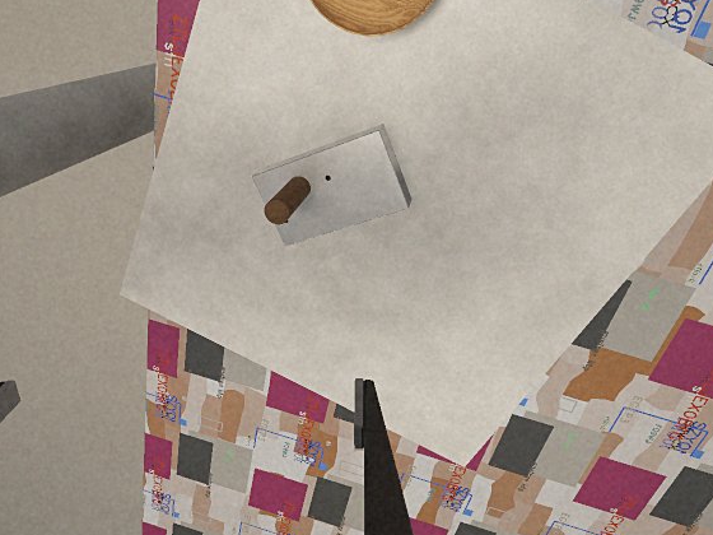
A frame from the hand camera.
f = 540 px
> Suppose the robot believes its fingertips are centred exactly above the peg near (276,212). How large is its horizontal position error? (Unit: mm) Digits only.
60
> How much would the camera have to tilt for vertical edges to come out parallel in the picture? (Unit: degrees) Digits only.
60
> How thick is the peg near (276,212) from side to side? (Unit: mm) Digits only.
17
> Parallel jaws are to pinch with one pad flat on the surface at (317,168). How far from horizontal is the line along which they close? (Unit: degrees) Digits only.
90
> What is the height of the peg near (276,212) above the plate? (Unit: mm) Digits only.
52
